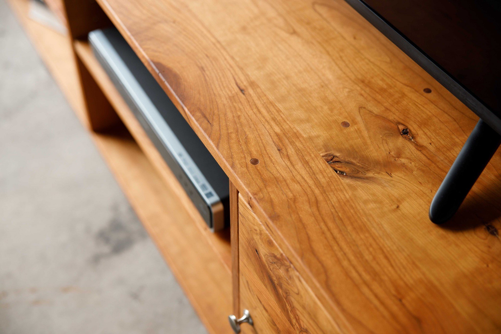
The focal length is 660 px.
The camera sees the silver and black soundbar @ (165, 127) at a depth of 90 cm.
